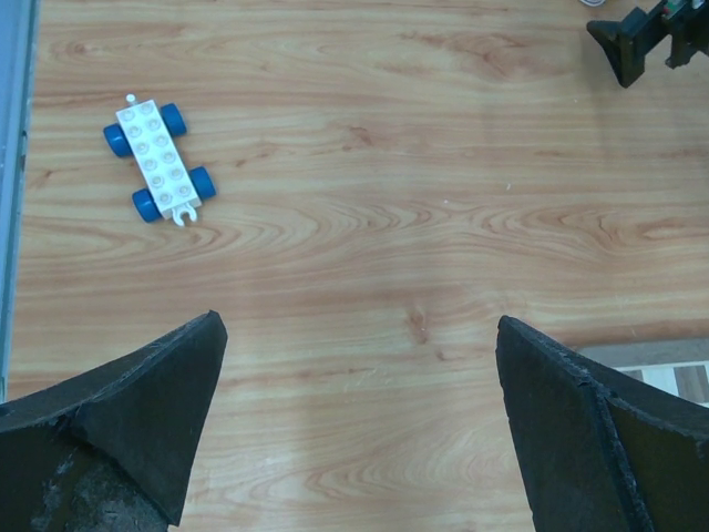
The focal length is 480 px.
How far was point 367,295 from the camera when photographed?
1.341ft

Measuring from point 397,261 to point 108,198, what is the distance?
251mm

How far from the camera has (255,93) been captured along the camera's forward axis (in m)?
0.444

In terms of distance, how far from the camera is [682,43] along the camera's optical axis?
39.7cm

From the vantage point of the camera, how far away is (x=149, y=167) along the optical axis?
1.259ft

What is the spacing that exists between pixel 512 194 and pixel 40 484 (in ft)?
1.438

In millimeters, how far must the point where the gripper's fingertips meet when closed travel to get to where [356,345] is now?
253

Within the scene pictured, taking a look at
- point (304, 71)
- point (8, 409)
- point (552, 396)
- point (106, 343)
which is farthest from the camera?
point (304, 71)

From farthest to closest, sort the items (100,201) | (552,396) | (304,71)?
1. (304,71)
2. (100,201)
3. (552,396)

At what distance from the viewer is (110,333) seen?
14.95 inches

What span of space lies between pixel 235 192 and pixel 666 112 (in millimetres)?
444

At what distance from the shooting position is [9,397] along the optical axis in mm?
361

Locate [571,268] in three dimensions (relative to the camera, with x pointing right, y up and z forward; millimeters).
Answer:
(199, -3, 435)

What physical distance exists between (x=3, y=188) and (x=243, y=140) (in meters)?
0.203

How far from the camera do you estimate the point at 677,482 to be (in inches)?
2.53

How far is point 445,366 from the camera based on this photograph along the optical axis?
0.401 meters

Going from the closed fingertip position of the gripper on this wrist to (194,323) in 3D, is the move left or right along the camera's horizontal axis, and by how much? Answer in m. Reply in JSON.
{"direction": "left", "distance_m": 0.044}

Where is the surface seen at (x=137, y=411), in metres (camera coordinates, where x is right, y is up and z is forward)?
(-0.042, -0.028, 0.093)

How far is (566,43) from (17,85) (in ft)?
1.746

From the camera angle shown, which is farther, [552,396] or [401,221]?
[401,221]

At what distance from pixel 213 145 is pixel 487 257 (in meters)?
0.265

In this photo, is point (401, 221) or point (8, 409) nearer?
point (8, 409)

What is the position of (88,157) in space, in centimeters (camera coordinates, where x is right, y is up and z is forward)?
(-22.9, 9.3, 41.3)

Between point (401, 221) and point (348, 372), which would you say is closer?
point (348, 372)

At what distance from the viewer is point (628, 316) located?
1.410 feet

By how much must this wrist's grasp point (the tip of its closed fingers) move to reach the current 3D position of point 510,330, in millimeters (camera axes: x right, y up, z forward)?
(44, 0, -13)

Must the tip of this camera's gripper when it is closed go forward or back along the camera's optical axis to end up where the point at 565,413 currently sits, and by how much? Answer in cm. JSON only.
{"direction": "back", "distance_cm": 5.0}
